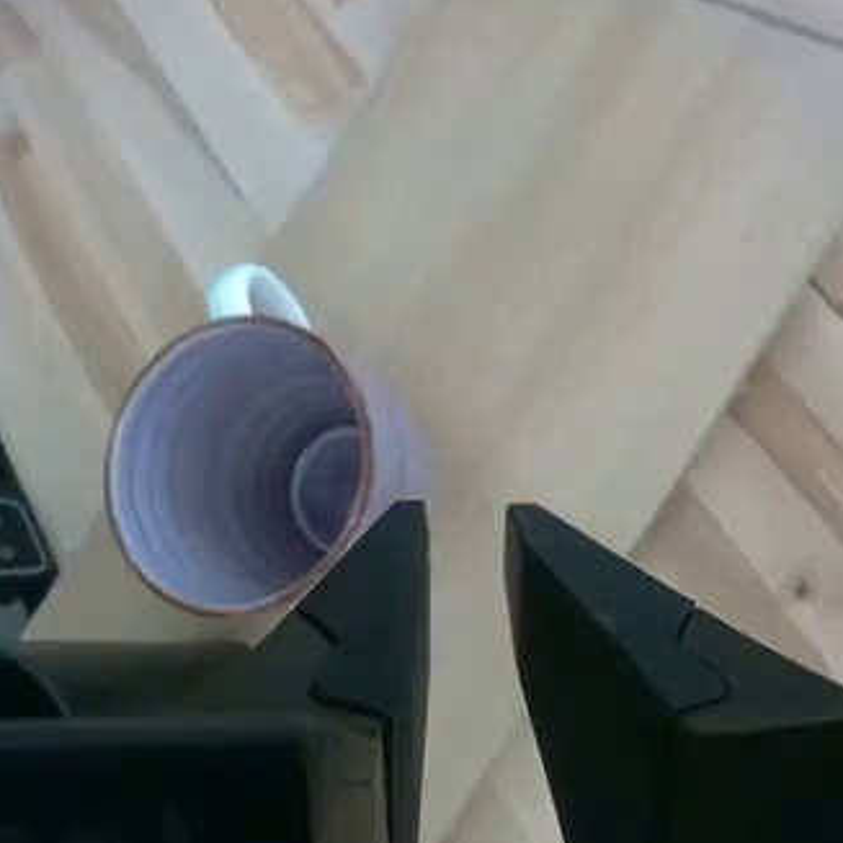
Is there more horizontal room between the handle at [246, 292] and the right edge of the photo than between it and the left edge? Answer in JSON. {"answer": "yes"}
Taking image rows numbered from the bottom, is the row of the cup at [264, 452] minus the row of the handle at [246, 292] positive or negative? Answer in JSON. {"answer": "negative"}
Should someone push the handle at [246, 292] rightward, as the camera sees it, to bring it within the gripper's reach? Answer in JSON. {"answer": "yes"}
